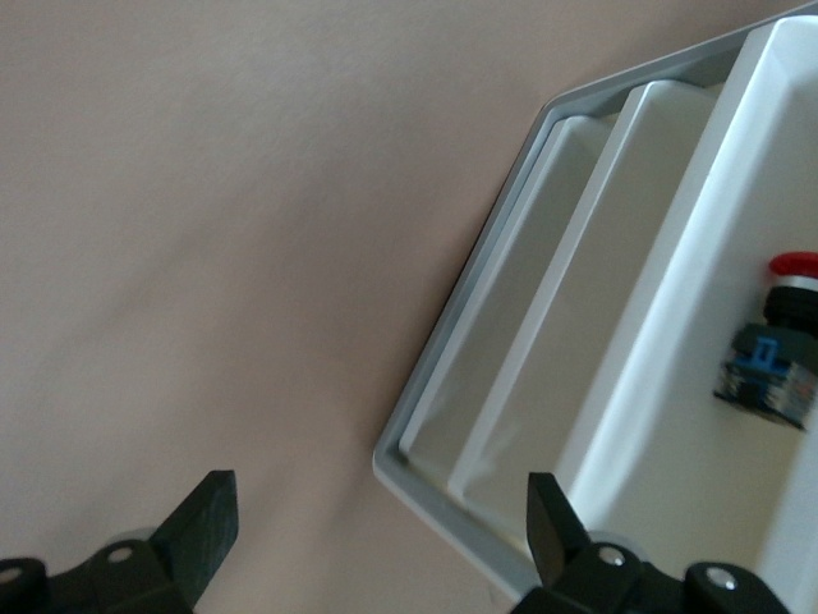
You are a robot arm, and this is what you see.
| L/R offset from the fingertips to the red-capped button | right 0.187 m |
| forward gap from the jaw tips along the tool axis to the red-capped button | 0.071 m |
